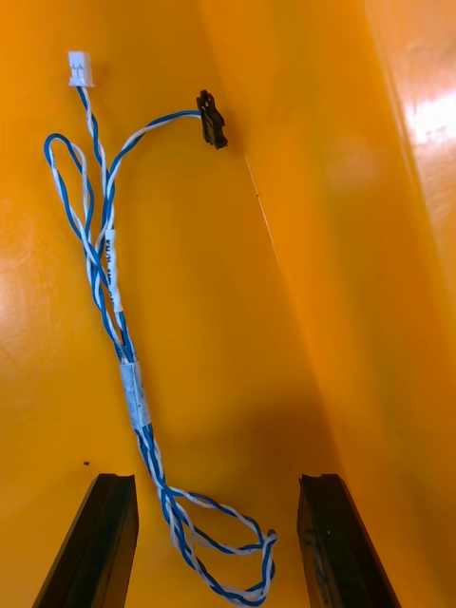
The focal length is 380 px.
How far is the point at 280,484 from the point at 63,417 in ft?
0.24

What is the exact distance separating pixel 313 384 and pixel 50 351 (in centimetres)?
8.3

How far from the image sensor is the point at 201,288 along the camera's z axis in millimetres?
116

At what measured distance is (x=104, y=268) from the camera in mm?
110

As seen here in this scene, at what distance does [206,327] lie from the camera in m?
0.12

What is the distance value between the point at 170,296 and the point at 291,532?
0.09 meters

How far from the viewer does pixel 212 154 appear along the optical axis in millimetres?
113

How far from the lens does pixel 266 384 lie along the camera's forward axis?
0.12 meters

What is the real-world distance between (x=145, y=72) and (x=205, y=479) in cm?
12.6

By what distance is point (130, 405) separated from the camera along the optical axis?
0.11 metres

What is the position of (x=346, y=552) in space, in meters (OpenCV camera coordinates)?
(0.026, 0.051, 0.076)

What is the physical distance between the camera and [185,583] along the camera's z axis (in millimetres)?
123

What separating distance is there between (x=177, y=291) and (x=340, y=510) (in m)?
0.07

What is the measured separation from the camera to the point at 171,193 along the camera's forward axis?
0.369 feet

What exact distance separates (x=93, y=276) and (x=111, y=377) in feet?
0.10

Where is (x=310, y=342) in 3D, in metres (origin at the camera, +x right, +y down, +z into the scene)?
(0.028, 0.012, 0.118)

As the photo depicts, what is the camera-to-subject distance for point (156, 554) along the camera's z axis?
0.396 feet

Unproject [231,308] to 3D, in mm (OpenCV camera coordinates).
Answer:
(4, 1, 117)
